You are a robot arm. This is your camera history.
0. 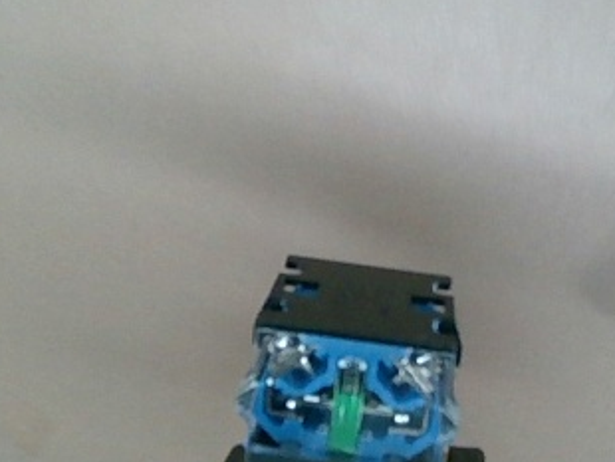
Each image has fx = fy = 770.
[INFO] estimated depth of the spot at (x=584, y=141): 12.4 inches
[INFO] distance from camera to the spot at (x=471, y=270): 13.2 inches
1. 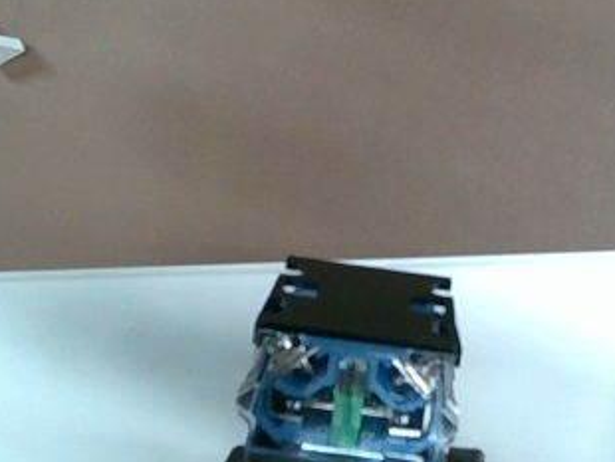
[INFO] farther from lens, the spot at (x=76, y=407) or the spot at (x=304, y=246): the spot at (x=304, y=246)
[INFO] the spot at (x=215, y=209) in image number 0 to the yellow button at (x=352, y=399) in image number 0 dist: 8.8 inches
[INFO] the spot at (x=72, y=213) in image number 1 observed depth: 19.2 inches
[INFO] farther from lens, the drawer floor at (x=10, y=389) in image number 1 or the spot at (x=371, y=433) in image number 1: the drawer floor at (x=10, y=389) in image number 1
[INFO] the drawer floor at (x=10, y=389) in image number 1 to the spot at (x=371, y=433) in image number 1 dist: 7.1 inches
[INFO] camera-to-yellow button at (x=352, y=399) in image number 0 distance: 5.3 inches
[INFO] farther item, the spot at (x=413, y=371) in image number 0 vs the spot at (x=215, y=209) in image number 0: the spot at (x=215, y=209) in image number 0
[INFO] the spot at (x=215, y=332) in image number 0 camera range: 14.2 inches
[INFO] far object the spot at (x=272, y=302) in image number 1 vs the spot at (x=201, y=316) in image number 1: the spot at (x=201, y=316) in image number 1
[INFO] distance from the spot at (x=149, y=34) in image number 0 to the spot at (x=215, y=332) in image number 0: 5.3 inches
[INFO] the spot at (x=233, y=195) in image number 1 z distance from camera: 18.1 inches
